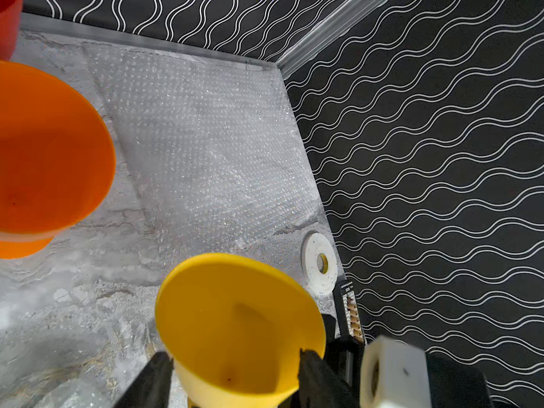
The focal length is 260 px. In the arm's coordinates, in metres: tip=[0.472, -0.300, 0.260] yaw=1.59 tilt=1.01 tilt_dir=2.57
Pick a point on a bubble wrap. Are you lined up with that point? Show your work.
Bubble wrap: pixel (12, 346)
Spot straight below the gripper: (84, 334)
Offset right in the image ≈ -0.056 m
Offset up in the image ≈ -0.007 m
Image right, in the arm's axes = (cos(yaw), sin(yaw)) = (cos(1.59), sin(1.59)) = (-0.019, 1.000)
Image up, in the arm's axes = (-sin(yaw), cos(yaw)) = (-1.000, -0.019)
Move = offset right × image right + offset up × image up = -0.056 × (-0.019, 1.000) + (-0.007) × (-1.000, -0.019) = (0.008, -0.056) m
New position = tip + move = (0.472, -0.300) + (0.008, -0.056) = (0.480, -0.356) m
Distance to move = √(0.008² + (-0.056)²) = 0.057 m
Lined up (within 0.02 m)? 0.057 ≥ 0.02, so no
